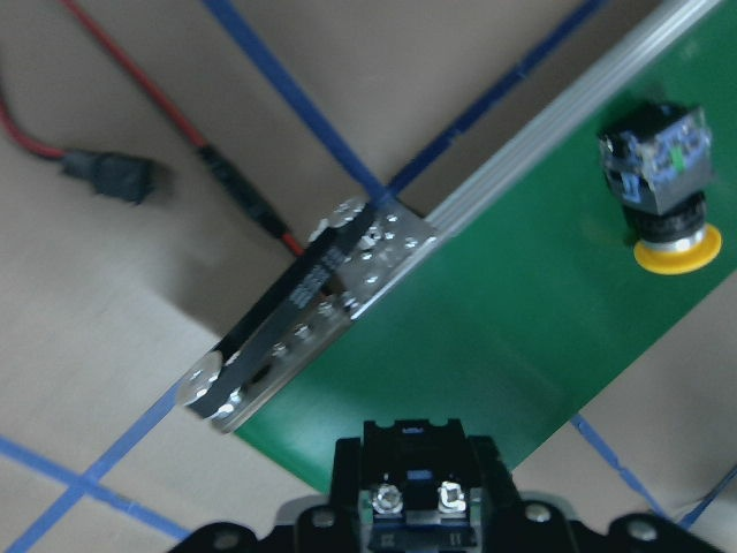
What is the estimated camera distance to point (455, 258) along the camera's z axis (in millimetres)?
246

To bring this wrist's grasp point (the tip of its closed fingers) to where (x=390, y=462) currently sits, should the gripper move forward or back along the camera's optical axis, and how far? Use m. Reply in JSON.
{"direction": "back", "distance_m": 0.024}

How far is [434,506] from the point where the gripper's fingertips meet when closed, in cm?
3.0

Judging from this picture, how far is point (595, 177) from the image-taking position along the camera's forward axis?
0.26 meters

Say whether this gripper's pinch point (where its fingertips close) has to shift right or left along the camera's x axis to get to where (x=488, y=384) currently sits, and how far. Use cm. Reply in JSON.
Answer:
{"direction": "right", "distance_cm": 4.9}

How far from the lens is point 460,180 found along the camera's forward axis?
0.31m

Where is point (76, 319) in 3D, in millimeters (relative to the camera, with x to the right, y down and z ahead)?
(-152, 21, 275)

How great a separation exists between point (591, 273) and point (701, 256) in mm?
50

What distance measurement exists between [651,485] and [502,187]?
0.39 m

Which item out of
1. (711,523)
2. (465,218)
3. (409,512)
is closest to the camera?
(409,512)

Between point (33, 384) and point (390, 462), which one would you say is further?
point (33, 384)

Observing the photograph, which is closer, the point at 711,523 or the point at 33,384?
the point at 33,384

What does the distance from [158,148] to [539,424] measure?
0.25 meters

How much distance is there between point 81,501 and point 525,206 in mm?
302

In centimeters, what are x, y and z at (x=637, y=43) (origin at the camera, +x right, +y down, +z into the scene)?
(12.5, -11.1, 25.1)

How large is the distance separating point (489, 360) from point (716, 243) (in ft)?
0.40

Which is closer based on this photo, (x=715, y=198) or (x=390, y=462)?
(x=390, y=462)

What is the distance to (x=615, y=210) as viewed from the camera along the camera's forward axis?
0.873 ft

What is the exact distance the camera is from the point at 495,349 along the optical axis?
10.81 inches

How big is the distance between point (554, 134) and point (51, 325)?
263 mm

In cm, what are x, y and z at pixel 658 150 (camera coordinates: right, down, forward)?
(12.5, -5.6, 23.2)

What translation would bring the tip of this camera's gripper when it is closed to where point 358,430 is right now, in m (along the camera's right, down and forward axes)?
(-0.019, 0.018, 0.107)

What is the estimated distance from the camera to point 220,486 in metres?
0.34

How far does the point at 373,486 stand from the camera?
129 mm

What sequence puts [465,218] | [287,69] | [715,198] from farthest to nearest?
[715,198], [287,69], [465,218]

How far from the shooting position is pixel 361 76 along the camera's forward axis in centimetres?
27.4

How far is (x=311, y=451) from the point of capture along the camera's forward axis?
0.860ft
